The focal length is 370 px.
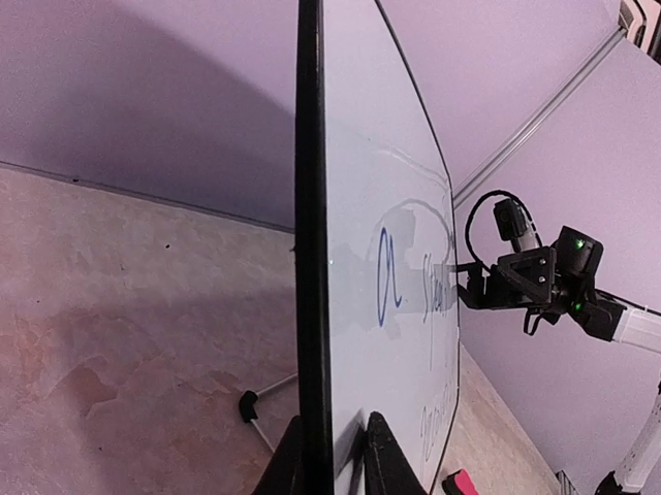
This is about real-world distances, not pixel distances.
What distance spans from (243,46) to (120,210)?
0.632 ft

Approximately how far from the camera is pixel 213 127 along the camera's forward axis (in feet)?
1.188

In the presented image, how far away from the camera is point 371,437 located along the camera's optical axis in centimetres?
7.9

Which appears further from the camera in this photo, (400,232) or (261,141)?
(261,141)

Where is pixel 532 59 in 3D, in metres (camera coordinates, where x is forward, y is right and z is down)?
(0.585, 0.401, -0.378)

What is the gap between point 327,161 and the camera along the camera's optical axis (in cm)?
7.6

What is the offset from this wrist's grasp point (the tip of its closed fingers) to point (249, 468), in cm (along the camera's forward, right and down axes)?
(11.7, -5.7, 9.8)

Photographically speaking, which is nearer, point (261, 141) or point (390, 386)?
point (390, 386)

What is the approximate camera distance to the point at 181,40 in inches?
10.44

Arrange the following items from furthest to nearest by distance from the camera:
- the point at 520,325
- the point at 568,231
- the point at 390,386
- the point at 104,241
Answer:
the point at 520,325 → the point at 568,231 → the point at 104,241 → the point at 390,386

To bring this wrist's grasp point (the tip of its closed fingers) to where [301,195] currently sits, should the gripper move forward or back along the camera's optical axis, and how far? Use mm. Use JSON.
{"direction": "back", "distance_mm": 20}

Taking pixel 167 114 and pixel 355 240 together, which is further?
pixel 167 114

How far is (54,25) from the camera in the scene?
0.184 m

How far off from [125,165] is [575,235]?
574mm

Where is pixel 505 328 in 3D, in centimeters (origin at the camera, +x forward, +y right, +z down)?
(80.1, 42.1, 19.4)

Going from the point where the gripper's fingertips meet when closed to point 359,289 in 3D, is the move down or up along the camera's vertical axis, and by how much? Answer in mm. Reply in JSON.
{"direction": "up", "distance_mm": 40}

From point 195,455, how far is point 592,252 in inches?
20.46

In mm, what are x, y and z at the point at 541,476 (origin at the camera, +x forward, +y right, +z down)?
(552, 427, 465)

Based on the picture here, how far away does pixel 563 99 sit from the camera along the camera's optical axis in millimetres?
758

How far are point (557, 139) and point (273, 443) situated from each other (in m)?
0.913

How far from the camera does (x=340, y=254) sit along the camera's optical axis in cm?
8.0

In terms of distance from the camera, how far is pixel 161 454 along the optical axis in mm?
175

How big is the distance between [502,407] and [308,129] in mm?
796

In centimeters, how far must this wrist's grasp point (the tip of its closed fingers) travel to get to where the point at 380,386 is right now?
2.0

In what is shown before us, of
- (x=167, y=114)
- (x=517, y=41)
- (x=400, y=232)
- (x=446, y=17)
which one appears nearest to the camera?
(x=400, y=232)

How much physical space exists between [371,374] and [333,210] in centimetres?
4.9

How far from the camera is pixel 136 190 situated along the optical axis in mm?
362
